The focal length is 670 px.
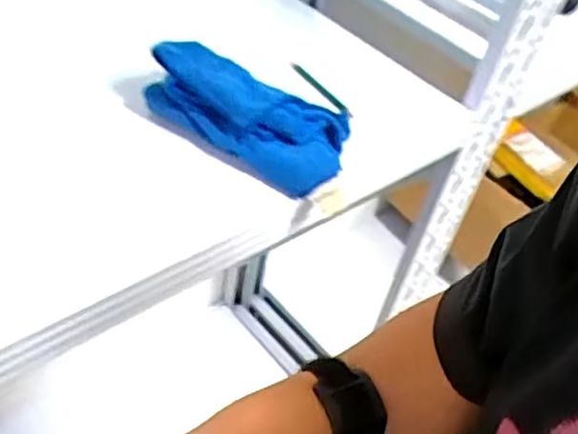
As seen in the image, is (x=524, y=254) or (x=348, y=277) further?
(x=348, y=277)

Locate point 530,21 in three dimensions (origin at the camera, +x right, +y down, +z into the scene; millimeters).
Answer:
(272, -220, 773)

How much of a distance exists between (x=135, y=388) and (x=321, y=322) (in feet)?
2.12

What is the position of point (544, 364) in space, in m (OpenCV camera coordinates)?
(0.121, 0.070, 0.327)

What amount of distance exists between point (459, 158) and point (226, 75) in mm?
353

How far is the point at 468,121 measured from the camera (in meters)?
0.86

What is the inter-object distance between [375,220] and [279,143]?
1.15m

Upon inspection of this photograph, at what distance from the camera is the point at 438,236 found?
3.315 ft

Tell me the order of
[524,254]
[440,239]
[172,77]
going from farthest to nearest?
[440,239], [172,77], [524,254]

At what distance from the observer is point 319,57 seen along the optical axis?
1.03 meters

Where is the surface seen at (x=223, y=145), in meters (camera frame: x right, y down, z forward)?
(-0.066, -0.073, 0.681)

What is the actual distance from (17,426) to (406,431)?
1.08m

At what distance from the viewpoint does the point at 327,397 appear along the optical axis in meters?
0.38

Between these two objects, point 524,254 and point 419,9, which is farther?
point 419,9

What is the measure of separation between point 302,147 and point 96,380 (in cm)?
88.4

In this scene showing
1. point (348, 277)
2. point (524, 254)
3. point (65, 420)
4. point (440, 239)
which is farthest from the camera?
point (348, 277)

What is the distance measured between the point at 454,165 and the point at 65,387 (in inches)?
34.02

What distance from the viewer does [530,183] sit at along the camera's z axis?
1.63 metres

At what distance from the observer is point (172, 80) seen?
2.240ft

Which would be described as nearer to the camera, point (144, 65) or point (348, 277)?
point (144, 65)

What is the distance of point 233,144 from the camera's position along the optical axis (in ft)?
2.22

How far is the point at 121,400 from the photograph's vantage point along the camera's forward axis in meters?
1.40

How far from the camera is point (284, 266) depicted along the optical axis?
170.2 cm
